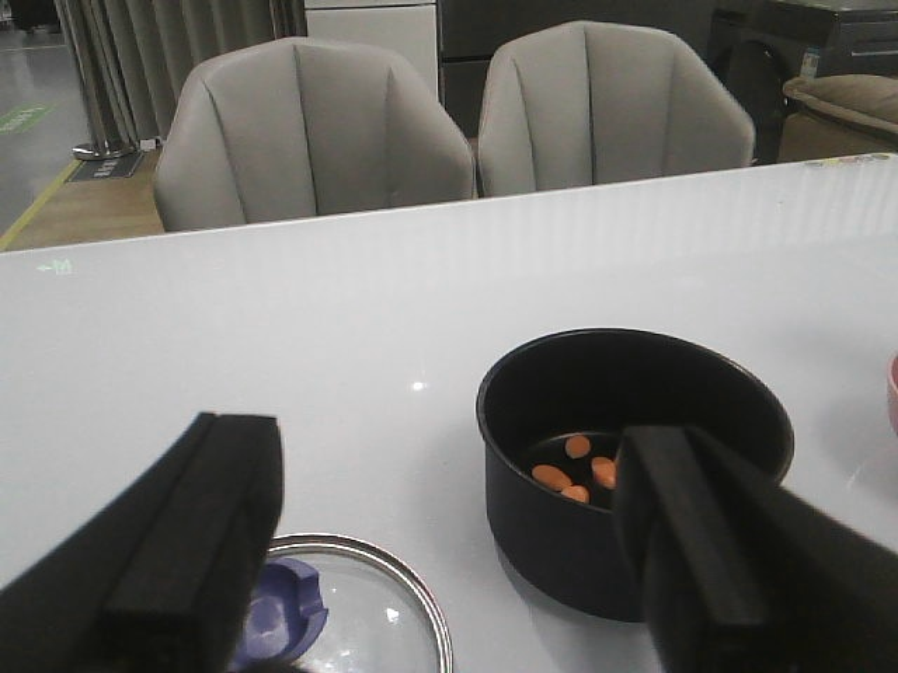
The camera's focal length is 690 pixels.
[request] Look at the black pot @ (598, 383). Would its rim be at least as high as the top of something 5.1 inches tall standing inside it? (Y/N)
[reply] N
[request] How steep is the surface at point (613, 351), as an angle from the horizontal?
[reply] 86°
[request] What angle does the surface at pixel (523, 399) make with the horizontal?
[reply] 88°
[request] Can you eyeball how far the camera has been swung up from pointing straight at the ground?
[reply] 58°
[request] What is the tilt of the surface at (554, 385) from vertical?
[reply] 3°
